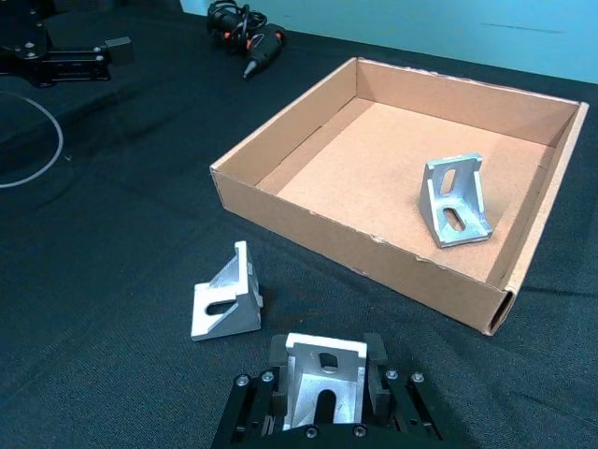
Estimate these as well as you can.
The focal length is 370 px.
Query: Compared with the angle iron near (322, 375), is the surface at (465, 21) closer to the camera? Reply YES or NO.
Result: NO
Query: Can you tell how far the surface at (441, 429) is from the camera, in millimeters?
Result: The depth is 112 millimeters.
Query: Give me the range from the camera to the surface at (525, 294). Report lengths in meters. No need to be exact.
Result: It's 0.21 meters away.
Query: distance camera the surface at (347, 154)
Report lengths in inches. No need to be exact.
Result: Around 12 inches.
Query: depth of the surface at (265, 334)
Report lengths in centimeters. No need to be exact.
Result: It's roughly 21 centimeters from the lens.
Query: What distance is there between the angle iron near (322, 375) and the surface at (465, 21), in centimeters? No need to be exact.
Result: Close to 70 centimeters.
